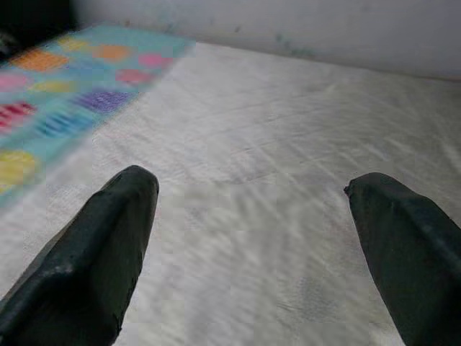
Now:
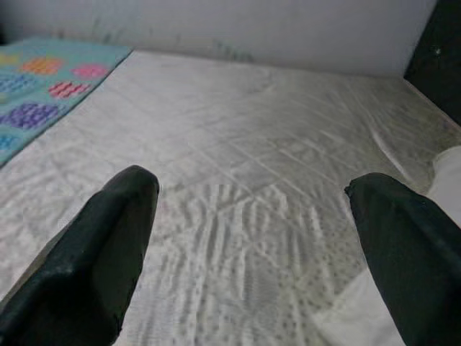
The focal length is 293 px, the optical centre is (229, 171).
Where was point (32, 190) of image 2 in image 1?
[99, 171]
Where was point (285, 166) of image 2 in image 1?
[346, 171]
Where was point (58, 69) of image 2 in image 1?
[125, 57]
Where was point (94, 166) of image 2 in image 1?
[154, 153]
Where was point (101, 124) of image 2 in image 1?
[163, 112]
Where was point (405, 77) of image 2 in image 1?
out of view
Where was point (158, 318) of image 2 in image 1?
[212, 312]
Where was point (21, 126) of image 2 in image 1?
[91, 109]
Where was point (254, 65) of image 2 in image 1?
[315, 63]
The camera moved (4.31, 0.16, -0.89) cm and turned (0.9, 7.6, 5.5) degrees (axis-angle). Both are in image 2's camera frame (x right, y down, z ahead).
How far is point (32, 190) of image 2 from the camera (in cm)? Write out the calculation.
Match in image 1: (99, 171)
Lens distortion: small
With the camera's turn undone = (99, 171) rotated by (-0.9, -7.6, -5.5) degrees = (50, 191)
Parallax in x = 50 - 32 = 18 px
Pixels from centre = 50 - 229 = -179 px
Depth = (focal length * move right - pixels from centre * move ahead) / parallax = (293 * 4.31 - (-179) * (-0.89)) / 18 = (1262.83 - 159.31) / 18 = 1103.52 / 18 = 61.3 cm
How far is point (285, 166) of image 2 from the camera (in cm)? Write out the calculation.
Match in image 1: (346, 171)
Lens distortion: small
With the camera's turn undone = (346, 171) rotated by (-0.9, -7.6, -5.5) degrees = (303, 167)
Parallax in x = 303 - 285 = 18 px
Pixels from centre = 303 - 229 = 74 px
Depth = (focal length * move right - pixels from centre * move ahead) / parallax = (293 * 4.31 - 74 * (-0.89)) / 18 = (1262.83 - (-65.86)) / 18 = 1328.69 / 18 = 73.8 cm
